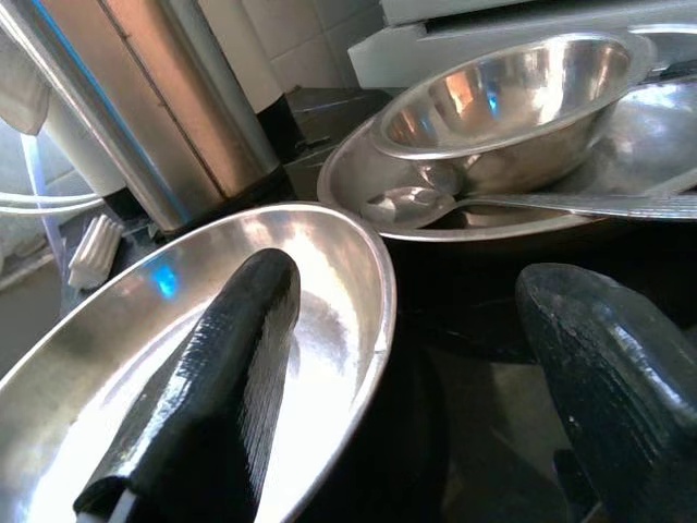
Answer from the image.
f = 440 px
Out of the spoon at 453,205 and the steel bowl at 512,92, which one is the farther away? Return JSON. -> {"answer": "steel bowl"}
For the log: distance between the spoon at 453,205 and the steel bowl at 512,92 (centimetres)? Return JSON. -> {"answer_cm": 8.1}
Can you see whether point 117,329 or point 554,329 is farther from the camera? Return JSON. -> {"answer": "point 117,329"}
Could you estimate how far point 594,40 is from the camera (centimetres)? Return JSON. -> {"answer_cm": 19.6}
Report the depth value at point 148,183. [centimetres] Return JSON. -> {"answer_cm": 31.9}
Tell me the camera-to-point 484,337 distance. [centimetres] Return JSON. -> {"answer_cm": 15.6}
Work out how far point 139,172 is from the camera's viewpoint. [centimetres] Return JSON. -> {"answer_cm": 31.4}
